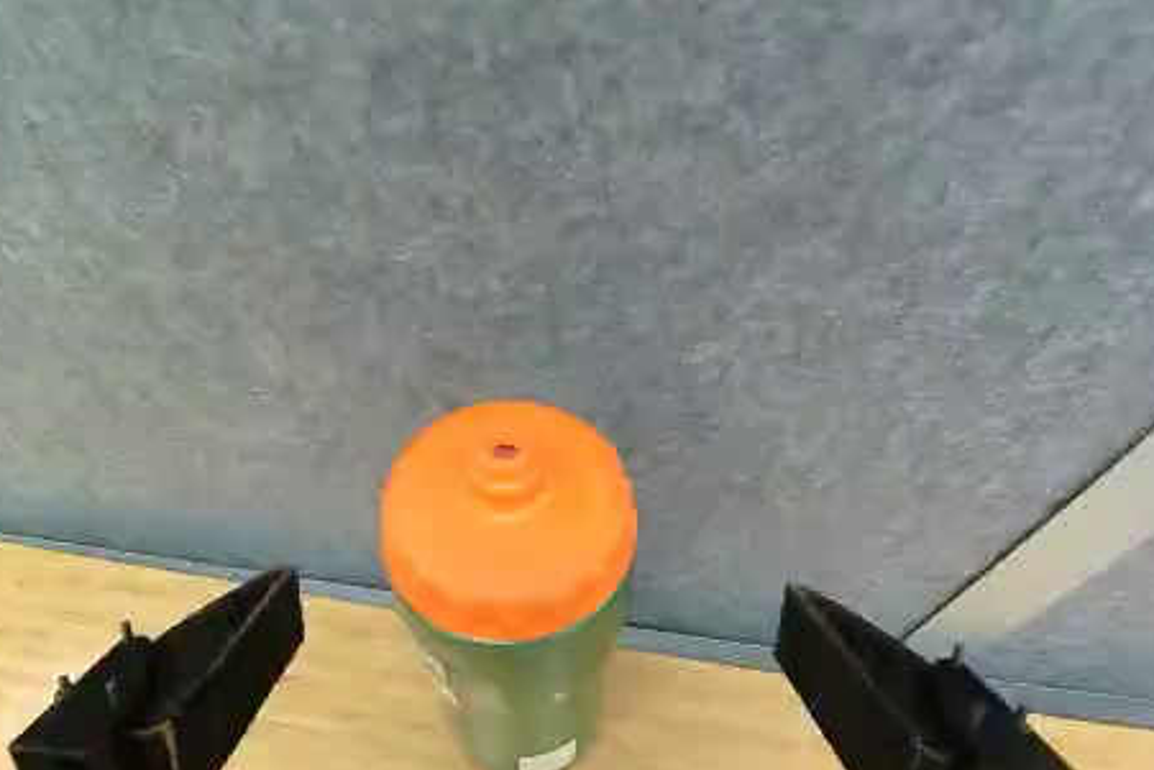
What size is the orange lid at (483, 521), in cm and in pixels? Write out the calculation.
True size ≈ 6.8 cm
Opposite edges: (382, 521), (635, 521)
Size in the image = 635 - 382 = 253 px
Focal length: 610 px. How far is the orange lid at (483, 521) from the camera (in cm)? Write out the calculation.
Depth = focal length × true size / size in the image = 610 × 6.8 / 253 = 16.4 cm
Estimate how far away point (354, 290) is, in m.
0.21
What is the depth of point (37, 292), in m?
0.24
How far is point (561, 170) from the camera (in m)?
0.17
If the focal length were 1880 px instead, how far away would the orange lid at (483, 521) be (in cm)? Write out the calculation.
Depth = focal length × true size / size in the image = 1880 × 6.8 / 253 = 50.5 cm
